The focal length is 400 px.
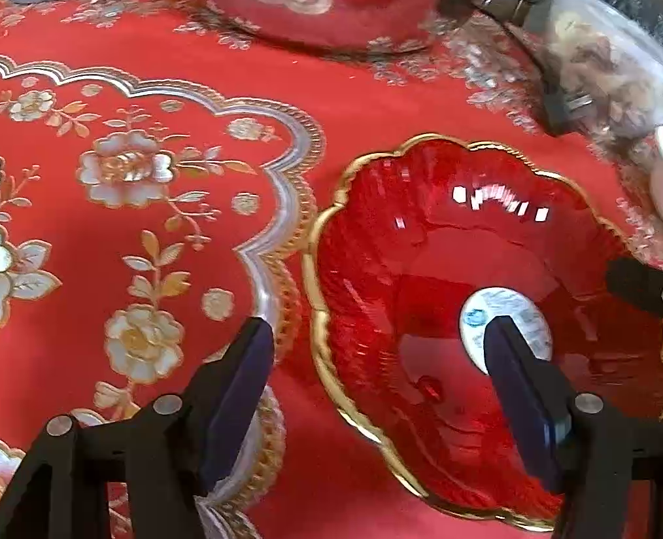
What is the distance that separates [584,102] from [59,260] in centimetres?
33.8

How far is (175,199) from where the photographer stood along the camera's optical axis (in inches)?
6.19

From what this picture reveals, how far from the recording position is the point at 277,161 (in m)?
0.18

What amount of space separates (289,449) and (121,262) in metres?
0.09

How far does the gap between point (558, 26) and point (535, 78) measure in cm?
6.9

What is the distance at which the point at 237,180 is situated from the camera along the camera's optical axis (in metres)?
0.17

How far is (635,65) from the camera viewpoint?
7.75 inches

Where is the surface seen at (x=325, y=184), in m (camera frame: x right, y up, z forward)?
(-0.003, 0.038, 0.179)

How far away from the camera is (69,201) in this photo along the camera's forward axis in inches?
5.65

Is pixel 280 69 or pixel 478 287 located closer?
pixel 478 287

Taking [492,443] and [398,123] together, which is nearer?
[492,443]

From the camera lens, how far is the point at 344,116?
20.7 cm

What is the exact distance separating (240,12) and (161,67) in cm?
5.8

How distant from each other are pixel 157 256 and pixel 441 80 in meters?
0.22

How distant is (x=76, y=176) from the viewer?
15.0 centimetres

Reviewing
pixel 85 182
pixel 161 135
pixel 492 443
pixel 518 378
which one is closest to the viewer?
pixel 518 378

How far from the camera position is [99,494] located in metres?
0.07

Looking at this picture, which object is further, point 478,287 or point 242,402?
point 478,287

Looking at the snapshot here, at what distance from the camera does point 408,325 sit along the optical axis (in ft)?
0.49

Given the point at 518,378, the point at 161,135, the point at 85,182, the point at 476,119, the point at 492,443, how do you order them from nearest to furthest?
the point at 518,378, the point at 492,443, the point at 85,182, the point at 161,135, the point at 476,119

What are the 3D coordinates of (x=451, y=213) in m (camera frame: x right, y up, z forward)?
(0.054, 0.025, 0.175)

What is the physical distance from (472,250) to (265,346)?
10.7 cm

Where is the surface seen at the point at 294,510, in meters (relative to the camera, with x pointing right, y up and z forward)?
(-0.013, -0.075, 0.108)
